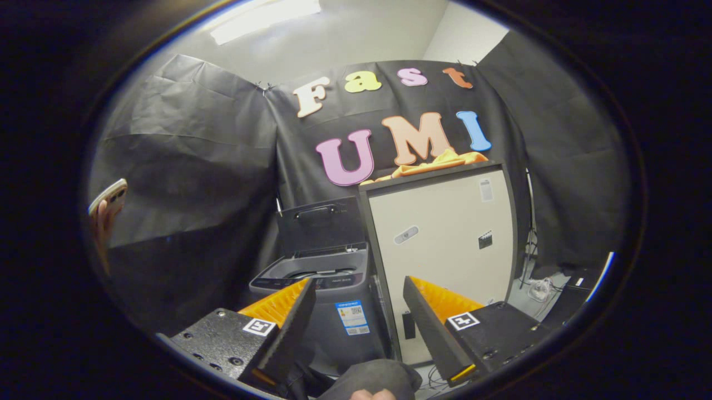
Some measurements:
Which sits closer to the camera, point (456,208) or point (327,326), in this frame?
point (456,208)
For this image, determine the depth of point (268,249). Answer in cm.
75.4 cm
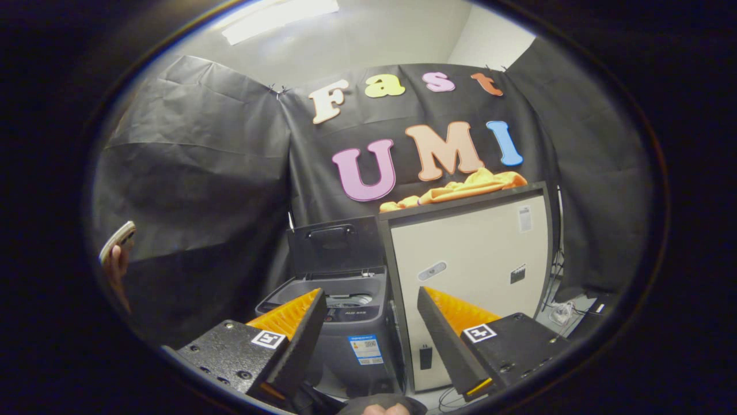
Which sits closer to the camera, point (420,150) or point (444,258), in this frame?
point (444,258)
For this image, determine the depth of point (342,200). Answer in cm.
89.3 cm
